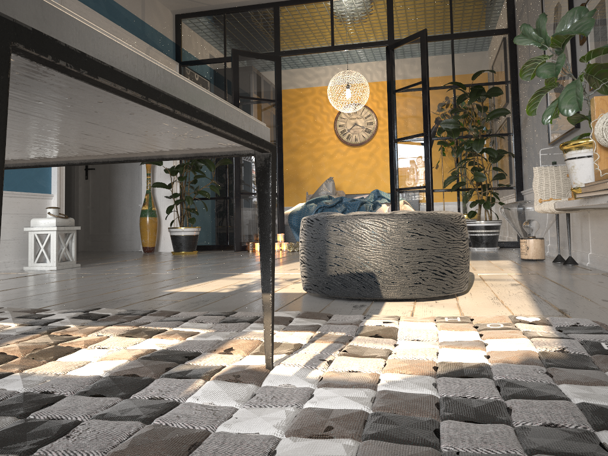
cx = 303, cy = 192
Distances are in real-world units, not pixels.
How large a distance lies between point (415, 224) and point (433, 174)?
13.1 feet

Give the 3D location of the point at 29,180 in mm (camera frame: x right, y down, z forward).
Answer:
(-2171, -94, 4162)

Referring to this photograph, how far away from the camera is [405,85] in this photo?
5.77 m

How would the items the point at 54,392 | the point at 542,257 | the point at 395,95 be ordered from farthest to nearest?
the point at 395,95 > the point at 542,257 > the point at 54,392

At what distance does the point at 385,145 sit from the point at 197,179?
11.3 ft

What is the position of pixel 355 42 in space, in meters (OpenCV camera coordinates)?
(0.60, -1.75, 6.13)

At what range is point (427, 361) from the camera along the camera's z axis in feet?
3.50

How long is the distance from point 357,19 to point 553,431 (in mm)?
5913

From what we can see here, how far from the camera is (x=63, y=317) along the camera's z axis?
1.67 meters

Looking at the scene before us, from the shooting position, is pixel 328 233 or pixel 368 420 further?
pixel 328 233

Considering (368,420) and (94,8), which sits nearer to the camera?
(368,420)

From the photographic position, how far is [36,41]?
1.38 feet

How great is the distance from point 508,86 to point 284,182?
4.29 metres

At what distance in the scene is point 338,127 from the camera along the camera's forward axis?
8783 mm

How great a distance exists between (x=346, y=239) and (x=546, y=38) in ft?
4.88

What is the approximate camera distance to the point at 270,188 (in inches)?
40.6

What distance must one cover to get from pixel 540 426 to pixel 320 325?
773mm

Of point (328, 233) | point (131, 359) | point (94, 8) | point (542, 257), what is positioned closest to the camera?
point (131, 359)

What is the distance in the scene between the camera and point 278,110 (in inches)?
246

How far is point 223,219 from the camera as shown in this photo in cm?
640

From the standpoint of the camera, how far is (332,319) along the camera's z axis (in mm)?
1587

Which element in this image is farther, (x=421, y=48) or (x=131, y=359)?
(x=421, y=48)

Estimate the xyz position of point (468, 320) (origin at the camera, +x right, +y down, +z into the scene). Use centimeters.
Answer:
(47, 37, 150)
